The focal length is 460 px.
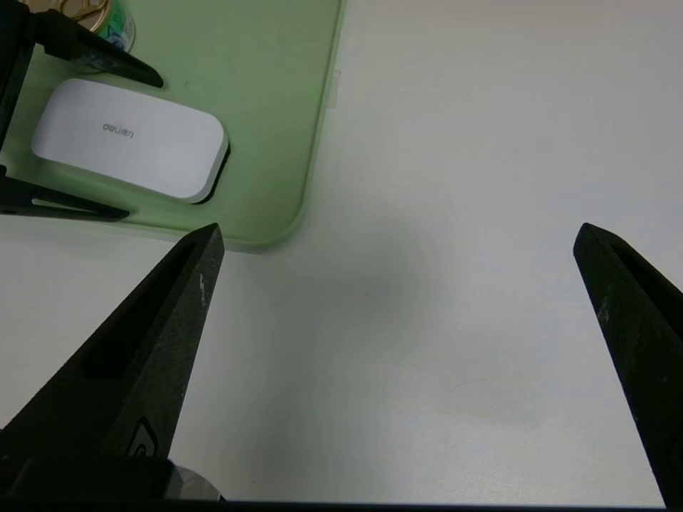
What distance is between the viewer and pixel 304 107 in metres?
0.330

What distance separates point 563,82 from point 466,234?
0.132 meters

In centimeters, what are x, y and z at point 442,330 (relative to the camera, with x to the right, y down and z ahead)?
(6.5, 4.7, 29.2)

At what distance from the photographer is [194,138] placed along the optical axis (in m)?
0.304

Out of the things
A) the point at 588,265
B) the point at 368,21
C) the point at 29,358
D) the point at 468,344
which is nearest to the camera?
the point at 588,265

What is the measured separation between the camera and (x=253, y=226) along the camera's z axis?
317 millimetres

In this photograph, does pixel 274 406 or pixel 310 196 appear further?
pixel 310 196

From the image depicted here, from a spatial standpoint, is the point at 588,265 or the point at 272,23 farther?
the point at 272,23

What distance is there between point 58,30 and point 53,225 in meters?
0.129

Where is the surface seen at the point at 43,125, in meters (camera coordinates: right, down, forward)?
(-0.203, -0.089, 0.320)

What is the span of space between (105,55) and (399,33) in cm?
20.3

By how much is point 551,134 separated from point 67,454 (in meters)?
0.327

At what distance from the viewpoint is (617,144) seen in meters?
0.305

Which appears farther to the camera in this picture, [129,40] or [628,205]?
[129,40]

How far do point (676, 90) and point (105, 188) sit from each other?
406mm

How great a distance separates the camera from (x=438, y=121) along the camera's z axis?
1.055 feet

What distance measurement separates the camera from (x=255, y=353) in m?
0.301

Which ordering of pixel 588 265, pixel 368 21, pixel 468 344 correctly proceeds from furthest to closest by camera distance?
1. pixel 368 21
2. pixel 468 344
3. pixel 588 265

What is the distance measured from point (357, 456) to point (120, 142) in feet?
0.821

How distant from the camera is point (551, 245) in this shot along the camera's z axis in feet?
0.970

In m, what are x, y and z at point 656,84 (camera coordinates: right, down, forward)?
(0.219, -0.120, 0.312)

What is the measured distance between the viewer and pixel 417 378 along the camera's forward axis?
0.287 meters

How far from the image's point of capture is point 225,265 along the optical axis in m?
0.315
